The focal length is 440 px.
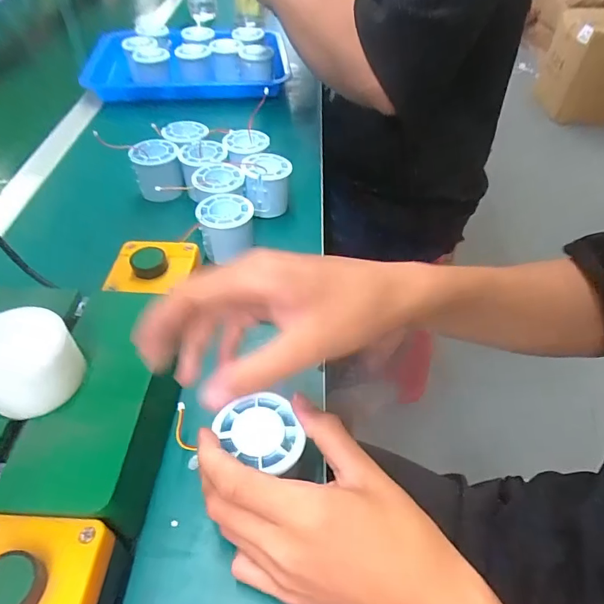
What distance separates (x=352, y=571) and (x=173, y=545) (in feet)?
0.399

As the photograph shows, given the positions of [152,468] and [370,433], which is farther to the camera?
[370,433]

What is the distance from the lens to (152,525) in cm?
27.8

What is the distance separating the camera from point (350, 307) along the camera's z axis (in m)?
0.240

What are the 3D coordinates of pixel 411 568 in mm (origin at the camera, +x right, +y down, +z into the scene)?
(55, 134, 219)

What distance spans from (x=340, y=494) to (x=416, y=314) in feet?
0.354

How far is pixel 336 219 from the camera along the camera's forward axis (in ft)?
2.355

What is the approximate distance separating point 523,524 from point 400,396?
0.578 ft

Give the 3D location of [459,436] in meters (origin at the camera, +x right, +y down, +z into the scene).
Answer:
(0.188, 0.161, 0.523)

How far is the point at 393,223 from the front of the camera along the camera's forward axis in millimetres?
750

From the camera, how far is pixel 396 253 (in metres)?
0.784

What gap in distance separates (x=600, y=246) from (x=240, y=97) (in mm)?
581

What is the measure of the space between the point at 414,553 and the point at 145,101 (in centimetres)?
71.7

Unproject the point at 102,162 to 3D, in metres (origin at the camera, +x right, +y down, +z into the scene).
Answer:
(-0.272, -0.191, 0.597)

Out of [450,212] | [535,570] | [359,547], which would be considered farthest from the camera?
[450,212]

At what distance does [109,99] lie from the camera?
690 mm

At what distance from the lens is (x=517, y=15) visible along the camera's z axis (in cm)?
54.7

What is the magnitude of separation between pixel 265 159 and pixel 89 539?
0.390 meters

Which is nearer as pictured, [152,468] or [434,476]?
[152,468]

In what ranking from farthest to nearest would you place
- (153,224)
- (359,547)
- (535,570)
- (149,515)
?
(153,224) → (535,570) → (149,515) → (359,547)

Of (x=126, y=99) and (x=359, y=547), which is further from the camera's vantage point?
(x=126, y=99)

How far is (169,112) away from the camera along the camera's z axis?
0.684 metres

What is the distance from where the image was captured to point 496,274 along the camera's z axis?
304 mm
